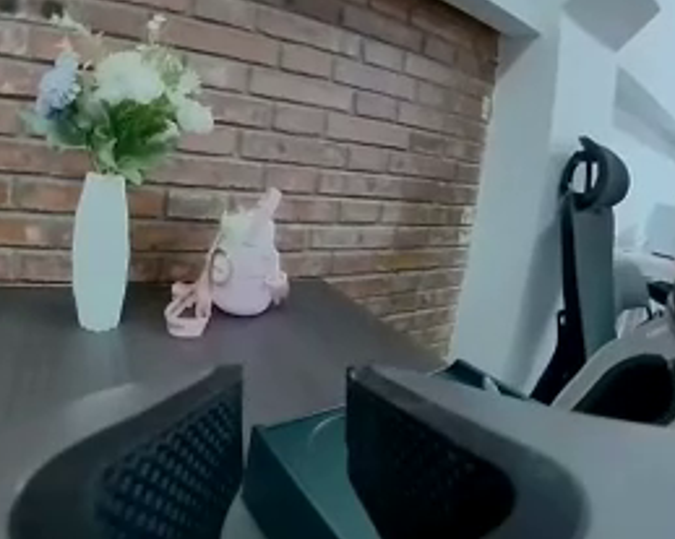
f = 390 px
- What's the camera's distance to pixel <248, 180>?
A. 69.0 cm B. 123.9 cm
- A
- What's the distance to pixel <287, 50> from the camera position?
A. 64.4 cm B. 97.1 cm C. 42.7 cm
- A
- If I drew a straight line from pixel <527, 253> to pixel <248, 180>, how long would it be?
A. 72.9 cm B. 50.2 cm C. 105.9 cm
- A
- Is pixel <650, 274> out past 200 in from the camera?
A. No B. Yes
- A
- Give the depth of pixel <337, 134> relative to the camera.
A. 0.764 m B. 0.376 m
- A
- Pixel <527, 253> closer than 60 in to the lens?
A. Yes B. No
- A
